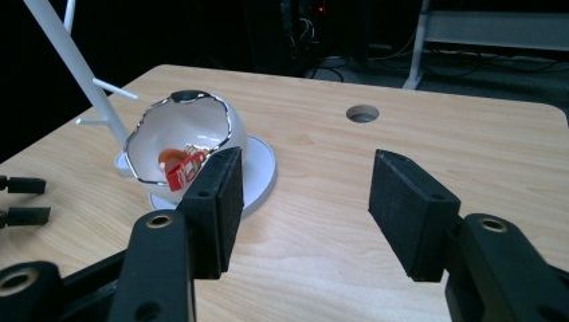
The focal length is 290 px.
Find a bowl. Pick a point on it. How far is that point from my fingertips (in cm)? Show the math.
Where the fingertips would meet: at (307, 177), depth ≈ 11.2 cm
Bowl: at (191, 126), depth ≈ 37.7 cm
Ahead = object depth − fingertip depth = 37.7 − 11.2 = 26.5 cm
Right of the fingertips ≈ -12.9 cm
Down from the fingertips ≈ -5.0 cm
Distance = √(ahead² + right² + down²) = √(26.5² + (-12.9)² + (-5.0)²) = 29.9 cm
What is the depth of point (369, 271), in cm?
26.9
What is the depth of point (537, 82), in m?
1.53
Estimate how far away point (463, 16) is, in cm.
135.5
